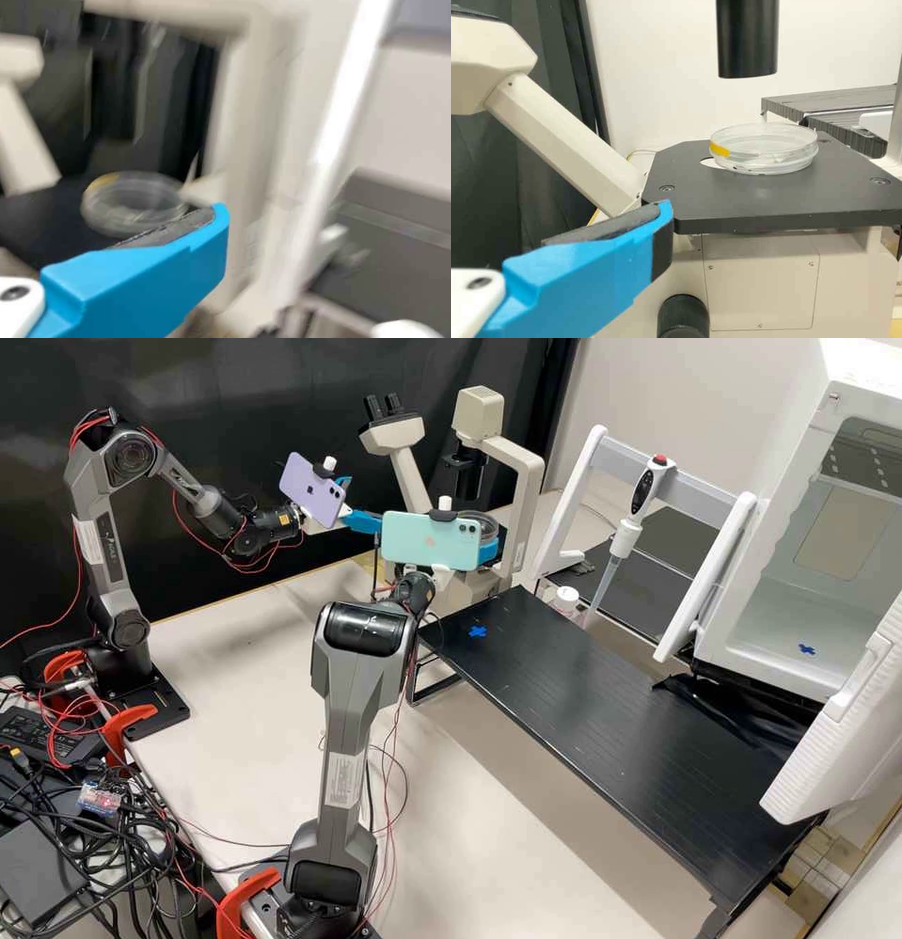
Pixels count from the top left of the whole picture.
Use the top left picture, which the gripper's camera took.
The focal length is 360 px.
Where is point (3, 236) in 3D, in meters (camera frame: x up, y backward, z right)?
(-0.061, -0.329, -0.200)

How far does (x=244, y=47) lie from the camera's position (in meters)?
0.243

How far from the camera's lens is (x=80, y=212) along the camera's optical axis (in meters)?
0.377

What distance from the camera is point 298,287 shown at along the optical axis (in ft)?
1.014

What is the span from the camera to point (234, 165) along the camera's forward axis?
0.853ft

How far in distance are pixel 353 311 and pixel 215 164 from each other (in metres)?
1.014

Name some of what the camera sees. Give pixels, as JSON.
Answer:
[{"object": "dish", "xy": [132, 203]}]

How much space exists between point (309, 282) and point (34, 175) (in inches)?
14.55

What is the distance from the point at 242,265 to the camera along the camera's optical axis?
27.8 cm

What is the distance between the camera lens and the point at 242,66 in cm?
24.5

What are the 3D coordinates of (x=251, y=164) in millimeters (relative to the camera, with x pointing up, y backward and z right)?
(3, -255, 18)

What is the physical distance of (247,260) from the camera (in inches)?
11.08

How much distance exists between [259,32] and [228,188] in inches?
4.33

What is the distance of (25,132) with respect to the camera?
48.9cm
